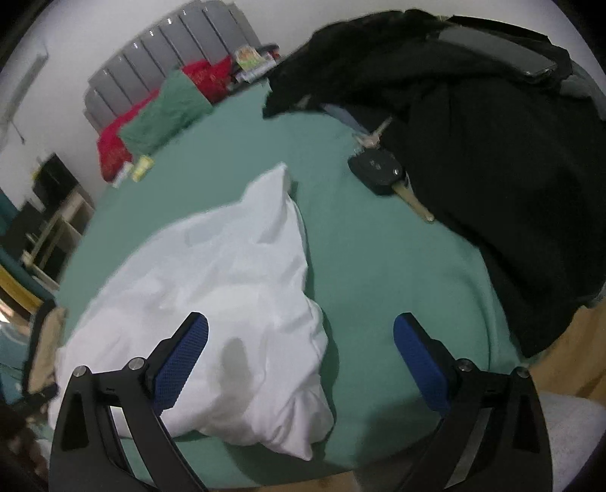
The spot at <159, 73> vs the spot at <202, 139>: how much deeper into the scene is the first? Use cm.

55.3 cm

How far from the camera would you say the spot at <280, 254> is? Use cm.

17.3 cm

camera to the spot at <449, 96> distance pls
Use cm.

12.8 cm

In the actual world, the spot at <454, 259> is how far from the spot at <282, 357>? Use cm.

11.8 cm

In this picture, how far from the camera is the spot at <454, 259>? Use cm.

12.1 cm

